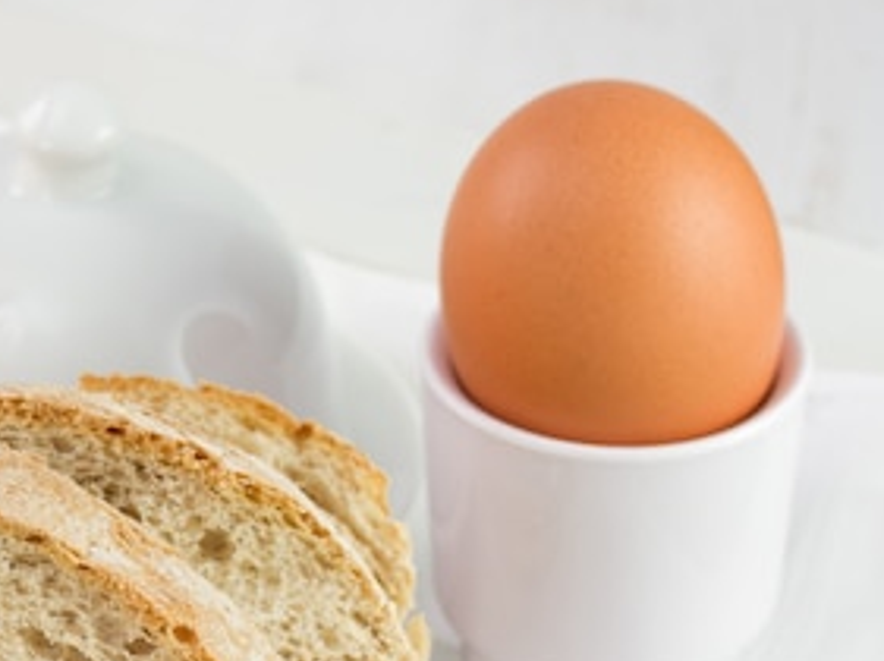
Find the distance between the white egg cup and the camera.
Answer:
62.4 centimeters
